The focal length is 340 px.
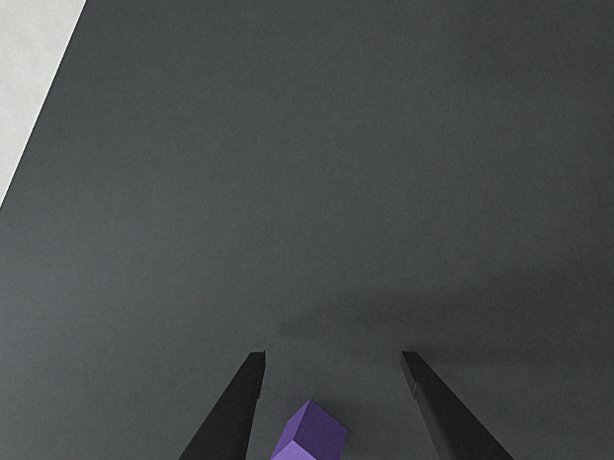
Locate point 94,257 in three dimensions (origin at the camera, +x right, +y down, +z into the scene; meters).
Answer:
(-0.140, 0.018, 0.222)

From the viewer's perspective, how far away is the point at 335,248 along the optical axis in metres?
0.162

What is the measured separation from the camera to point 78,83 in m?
0.180

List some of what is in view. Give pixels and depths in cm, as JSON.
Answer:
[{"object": "cube", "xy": [309, 438], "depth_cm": 18.1}]

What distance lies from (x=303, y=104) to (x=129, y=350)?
0.699 feet

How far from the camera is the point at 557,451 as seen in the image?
158 millimetres

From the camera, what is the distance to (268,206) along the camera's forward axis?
0.167 m

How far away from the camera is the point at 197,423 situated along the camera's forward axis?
24.4cm

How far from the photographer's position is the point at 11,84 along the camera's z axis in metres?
1.113

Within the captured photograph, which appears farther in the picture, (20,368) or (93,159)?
(20,368)

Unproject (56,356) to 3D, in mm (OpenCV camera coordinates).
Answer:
(-207, 105, 279)

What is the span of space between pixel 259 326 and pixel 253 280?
0.095 ft

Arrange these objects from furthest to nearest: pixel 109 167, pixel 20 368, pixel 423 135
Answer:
pixel 20 368
pixel 109 167
pixel 423 135

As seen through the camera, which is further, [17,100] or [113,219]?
[17,100]

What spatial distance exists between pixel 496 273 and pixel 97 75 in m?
0.214

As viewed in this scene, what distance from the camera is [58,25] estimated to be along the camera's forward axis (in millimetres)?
975

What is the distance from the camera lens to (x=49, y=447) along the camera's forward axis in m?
0.341

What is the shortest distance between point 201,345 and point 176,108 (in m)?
0.142
